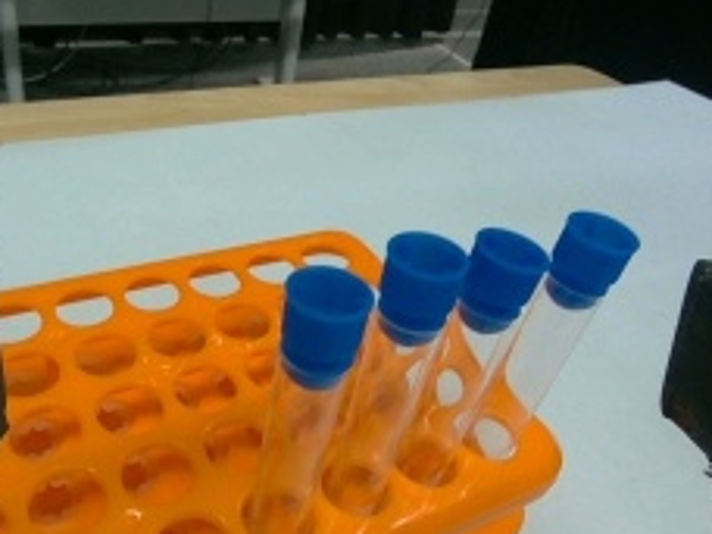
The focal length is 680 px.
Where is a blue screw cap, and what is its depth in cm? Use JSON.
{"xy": [510, 260], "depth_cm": 14.3}
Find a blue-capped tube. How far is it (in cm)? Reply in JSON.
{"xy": [329, 298], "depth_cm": 12.2}
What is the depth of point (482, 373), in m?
0.16
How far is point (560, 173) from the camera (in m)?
0.45
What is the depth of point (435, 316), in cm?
13.3
